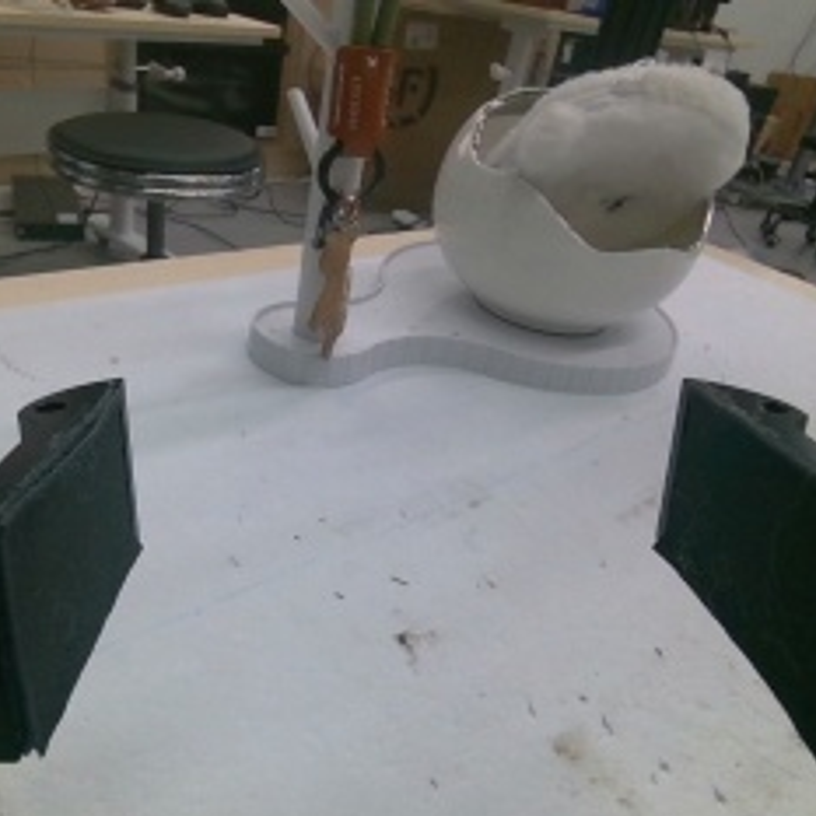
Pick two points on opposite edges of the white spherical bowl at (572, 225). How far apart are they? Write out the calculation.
Real span ≈ 12.3 cm
Opposite edges: (446, 156), (660, 297)
Span in the image = sqrt((660 - 446)^2 + (297 - 156)^2) = 256 px
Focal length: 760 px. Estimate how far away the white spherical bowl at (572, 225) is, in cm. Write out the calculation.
Depth = focal length * real span / span in the image = 760 * 12.3 / 256 = 36.5 cm
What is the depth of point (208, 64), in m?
2.568
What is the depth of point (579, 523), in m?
0.279
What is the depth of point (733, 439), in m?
0.092
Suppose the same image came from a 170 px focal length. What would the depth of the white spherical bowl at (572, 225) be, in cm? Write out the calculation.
Depth = focal length * real span / span in the image = 170 * 12.3 / 256 = 8.2 cm
